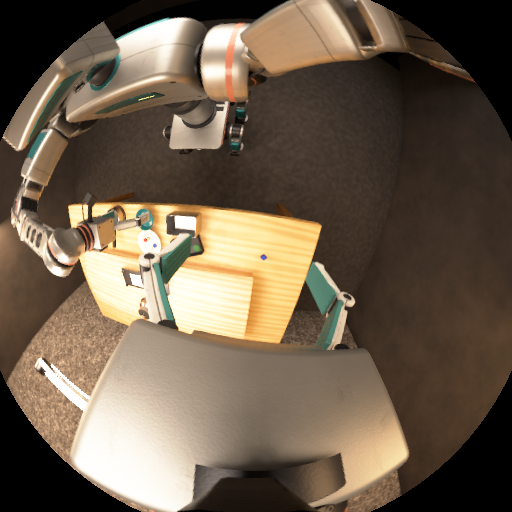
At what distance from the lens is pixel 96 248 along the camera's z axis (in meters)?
0.28

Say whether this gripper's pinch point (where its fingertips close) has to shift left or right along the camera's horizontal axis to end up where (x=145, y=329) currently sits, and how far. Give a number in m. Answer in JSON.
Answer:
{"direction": "left", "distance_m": 0.031}

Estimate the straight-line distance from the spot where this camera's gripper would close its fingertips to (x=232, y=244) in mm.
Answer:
605

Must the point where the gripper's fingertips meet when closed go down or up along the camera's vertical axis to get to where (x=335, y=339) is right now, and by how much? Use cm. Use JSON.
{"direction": "down", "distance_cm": 4.3}

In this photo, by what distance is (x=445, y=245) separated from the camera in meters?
0.67

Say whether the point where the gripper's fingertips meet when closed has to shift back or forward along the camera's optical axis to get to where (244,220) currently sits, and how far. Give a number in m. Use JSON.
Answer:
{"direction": "forward", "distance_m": 0.542}

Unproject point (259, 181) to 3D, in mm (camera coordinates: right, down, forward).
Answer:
(29, -617, 1308)

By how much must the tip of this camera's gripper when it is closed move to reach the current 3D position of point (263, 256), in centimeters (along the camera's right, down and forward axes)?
(3.9, -0.2, 60.0)

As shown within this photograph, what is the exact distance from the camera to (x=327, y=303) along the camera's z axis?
133 mm

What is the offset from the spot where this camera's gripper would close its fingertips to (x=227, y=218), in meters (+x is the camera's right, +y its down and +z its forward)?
(-0.118, -0.166, 0.537)

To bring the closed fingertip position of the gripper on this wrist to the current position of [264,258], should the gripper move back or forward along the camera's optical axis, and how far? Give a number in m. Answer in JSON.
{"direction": "forward", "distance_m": 0.604}

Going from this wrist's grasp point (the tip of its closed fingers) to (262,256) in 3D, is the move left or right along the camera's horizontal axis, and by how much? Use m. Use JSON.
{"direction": "right", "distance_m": 0.034}

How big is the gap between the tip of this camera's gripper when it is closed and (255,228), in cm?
57.2

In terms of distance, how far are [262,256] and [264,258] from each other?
0.54 inches

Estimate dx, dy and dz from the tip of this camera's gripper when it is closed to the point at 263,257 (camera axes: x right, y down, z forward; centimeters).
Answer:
(3.9, 0.2, 60.2)

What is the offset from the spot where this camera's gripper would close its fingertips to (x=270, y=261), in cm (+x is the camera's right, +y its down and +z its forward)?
(7.4, 2.2, 63.2)

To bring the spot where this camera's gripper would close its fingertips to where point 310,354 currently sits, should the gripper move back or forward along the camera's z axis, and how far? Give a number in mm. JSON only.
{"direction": "back", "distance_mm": 122}

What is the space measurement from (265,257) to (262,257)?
14mm

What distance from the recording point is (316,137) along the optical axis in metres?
1.11
